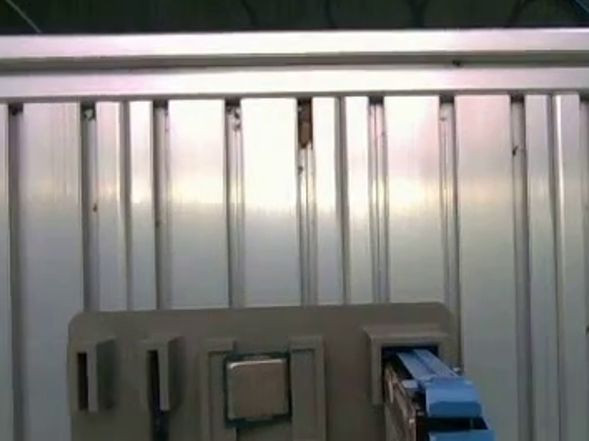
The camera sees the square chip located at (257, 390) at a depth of 34.5 cm.
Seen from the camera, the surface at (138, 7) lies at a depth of 126.5 cm.
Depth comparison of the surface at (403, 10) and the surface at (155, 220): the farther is the surface at (403, 10).
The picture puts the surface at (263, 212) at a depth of 37.1 cm.
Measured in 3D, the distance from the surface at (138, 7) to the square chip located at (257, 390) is 106.8 cm.
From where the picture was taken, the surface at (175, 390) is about 34.7 cm away.
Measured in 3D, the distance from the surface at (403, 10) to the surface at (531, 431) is 101.2 cm.
